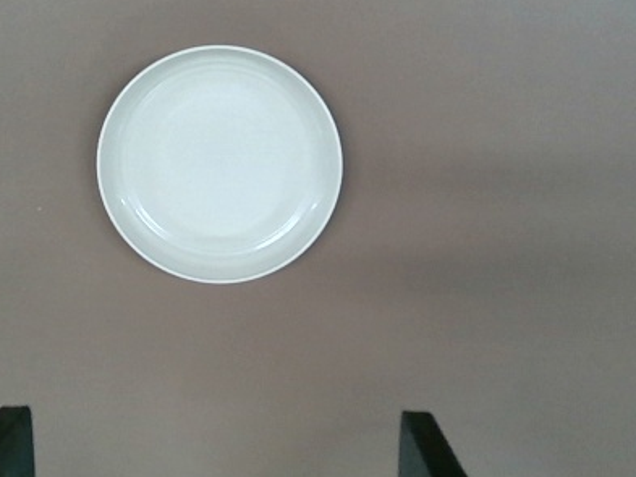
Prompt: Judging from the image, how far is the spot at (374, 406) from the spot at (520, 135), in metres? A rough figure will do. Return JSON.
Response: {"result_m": 0.29}

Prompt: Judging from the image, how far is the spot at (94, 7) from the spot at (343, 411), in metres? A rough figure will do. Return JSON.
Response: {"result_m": 0.43}

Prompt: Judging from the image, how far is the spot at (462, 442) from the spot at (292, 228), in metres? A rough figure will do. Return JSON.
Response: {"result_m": 0.29}

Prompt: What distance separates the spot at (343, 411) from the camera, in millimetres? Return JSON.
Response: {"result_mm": 617}

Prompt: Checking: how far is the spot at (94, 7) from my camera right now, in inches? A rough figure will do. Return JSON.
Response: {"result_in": 18}

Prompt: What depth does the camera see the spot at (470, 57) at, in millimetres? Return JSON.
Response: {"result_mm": 517}

